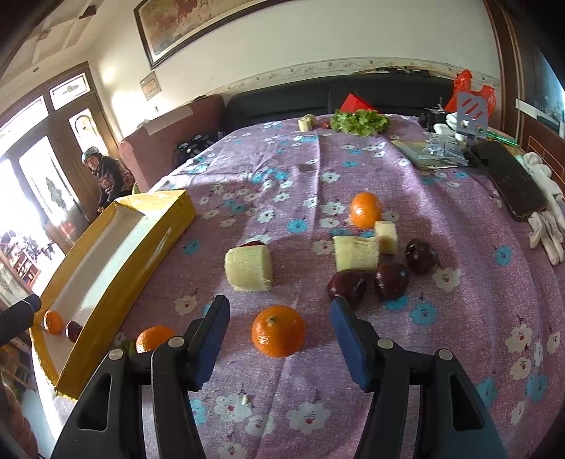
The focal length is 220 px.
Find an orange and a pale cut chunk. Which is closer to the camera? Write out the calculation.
Orange: pixel (279, 329), depth ≈ 12.3 cm
Pale cut chunk: pixel (248, 265), depth ≈ 16.4 cm
Comparison: 12.3 < 16.4
Answer: orange
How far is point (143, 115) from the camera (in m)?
1.957
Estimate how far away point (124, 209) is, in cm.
35.2
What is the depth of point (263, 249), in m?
0.171
